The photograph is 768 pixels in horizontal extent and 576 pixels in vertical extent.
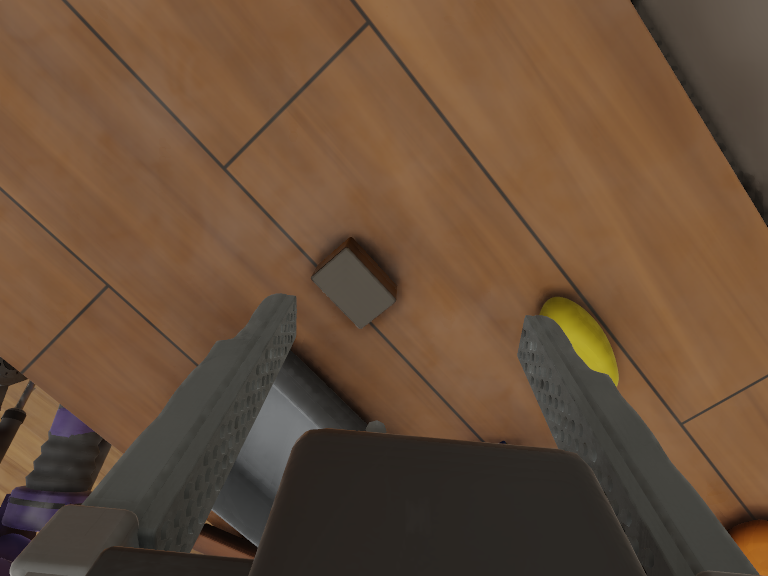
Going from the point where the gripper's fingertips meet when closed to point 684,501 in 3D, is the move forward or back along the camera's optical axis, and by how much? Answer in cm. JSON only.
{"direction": "back", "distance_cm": 8.2}

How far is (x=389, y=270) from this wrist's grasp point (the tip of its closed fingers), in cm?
16.4

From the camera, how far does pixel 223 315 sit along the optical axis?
1.143 ft

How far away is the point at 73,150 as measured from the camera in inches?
12.18

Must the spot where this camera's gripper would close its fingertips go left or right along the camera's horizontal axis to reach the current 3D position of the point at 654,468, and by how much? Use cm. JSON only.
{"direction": "right", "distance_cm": 4.6}

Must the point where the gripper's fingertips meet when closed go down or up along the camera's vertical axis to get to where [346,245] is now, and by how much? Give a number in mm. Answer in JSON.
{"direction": "up", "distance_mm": 41}

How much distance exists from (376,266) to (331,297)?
3.9 centimetres

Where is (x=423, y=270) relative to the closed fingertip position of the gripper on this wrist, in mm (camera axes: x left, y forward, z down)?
(-19, 160, -26)

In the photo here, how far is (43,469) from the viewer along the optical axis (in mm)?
709

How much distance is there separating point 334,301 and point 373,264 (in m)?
0.04

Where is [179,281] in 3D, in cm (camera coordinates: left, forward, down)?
(15.0, 34.0, -0.5)

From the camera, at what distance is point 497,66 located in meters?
0.28

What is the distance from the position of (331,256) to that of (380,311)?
0.162 ft

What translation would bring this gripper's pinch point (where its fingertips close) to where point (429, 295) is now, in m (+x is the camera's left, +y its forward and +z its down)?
(-0.024, 0.167, -0.008)

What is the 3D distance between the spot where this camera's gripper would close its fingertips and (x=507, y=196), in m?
0.17

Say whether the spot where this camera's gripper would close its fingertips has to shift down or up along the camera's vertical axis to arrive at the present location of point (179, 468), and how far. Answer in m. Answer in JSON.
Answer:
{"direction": "down", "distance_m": 0.020}

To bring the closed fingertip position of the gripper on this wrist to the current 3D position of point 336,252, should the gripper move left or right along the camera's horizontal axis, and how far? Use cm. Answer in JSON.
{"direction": "left", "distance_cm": 4.0}

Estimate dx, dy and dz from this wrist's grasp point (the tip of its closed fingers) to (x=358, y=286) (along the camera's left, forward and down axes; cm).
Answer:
(2.6, 13.7, -1.5)

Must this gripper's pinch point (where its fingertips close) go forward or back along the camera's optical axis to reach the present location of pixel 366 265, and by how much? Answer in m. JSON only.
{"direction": "forward", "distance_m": 0.135}

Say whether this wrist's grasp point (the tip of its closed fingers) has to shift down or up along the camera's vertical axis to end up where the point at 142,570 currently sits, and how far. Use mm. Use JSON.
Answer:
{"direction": "down", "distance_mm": 20}
